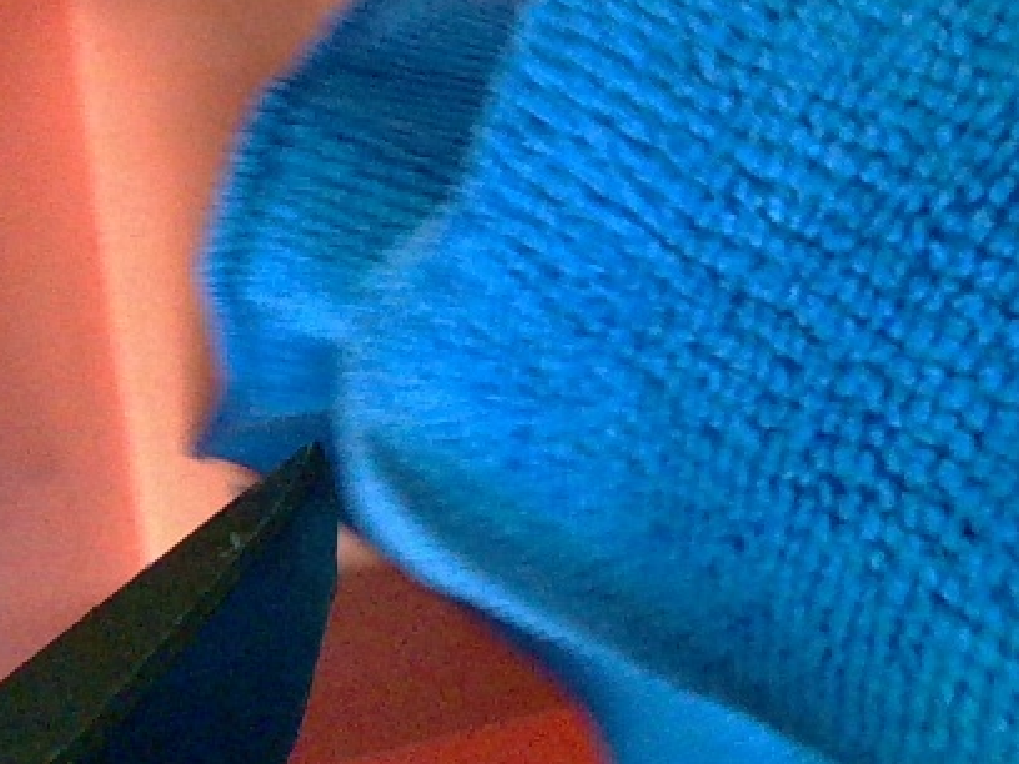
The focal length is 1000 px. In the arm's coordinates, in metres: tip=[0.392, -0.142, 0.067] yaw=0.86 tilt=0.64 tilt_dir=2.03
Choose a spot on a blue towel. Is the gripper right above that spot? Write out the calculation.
Blue towel: pixel (900, 360)
Going straight down, the gripper lands at: (727, 467)
Offset right in the image ≈ 0.001 m
Offset up in the image ≈ 0.013 m
Image right, in the arm's axes = (cos(yaw), sin(yaw)) = (cos(0.86), sin(0.86)) = (0.652, 0.758)
Image up, in the arm's axes = (-sin(yaw), cos(yaw)) = (-0.758, 0.652)
Move = offset right × image right + offset up × image up = 0.001 × (0.652, 0.758) + 0.013 × (-0.758, 0.652) = (-0.009, 0.009) m
Target = tip + move = (0.392, -0.142) + (-0.009, 0.009) = (0.383, -0.133) m
Length of the move = √((-0.009)² + 0.009²) = 0.013 m
Lined up (within 0.02 m)? 0.013 < 0.02, so yes
